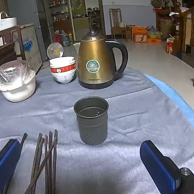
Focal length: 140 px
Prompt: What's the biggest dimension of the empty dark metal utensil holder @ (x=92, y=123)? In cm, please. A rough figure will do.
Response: 12 centimeters.

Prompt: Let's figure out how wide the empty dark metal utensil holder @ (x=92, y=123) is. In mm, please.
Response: 70 millimeters.

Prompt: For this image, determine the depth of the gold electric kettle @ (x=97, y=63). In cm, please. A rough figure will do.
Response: 53 centimeters.

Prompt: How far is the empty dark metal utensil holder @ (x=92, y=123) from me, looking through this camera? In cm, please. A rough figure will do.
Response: 31 centimeters.

